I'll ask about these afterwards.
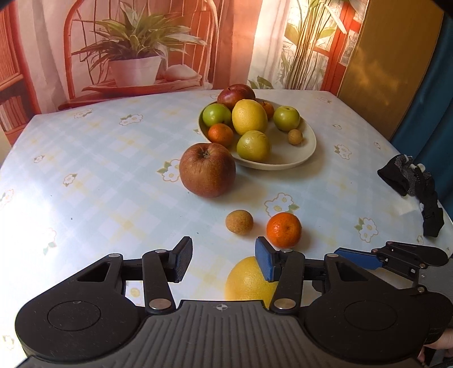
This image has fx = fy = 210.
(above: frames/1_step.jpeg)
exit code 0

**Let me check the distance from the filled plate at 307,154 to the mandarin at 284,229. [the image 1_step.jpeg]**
15.4 centimetres

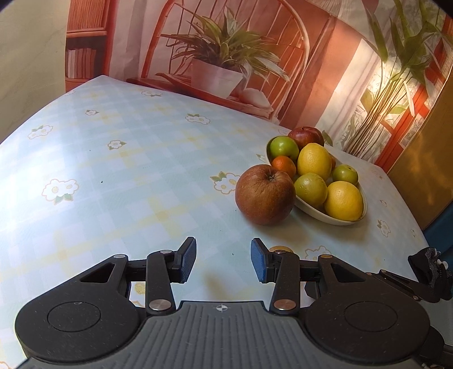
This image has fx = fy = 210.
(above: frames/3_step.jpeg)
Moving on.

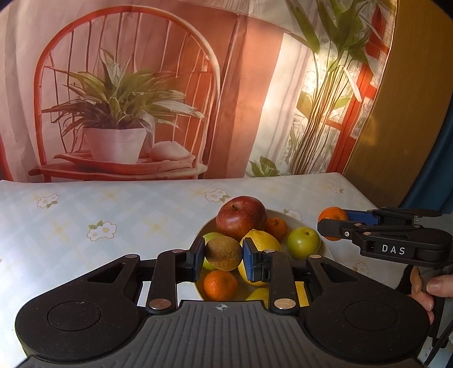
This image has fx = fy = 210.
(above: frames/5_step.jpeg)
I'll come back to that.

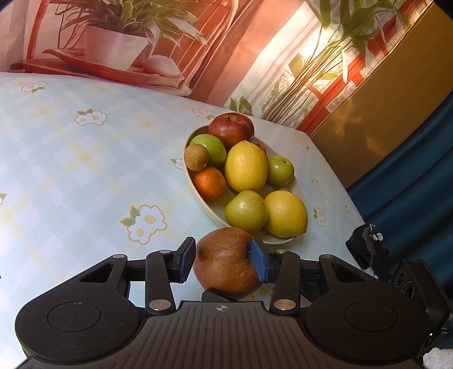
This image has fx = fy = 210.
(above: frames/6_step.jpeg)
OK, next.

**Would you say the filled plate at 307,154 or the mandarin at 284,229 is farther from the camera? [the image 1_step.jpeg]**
the filled plate

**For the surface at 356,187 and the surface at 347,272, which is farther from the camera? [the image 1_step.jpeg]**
the surface at 356,187

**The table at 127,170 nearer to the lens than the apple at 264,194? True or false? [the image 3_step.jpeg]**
false

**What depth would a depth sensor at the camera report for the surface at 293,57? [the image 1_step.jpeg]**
53.5 centimetres

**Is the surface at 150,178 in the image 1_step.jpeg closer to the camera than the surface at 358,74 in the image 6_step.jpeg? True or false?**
true

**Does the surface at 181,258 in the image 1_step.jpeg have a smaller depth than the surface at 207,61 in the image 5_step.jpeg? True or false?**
true

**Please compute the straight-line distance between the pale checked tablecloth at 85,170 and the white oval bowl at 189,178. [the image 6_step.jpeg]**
11.1 centimetres

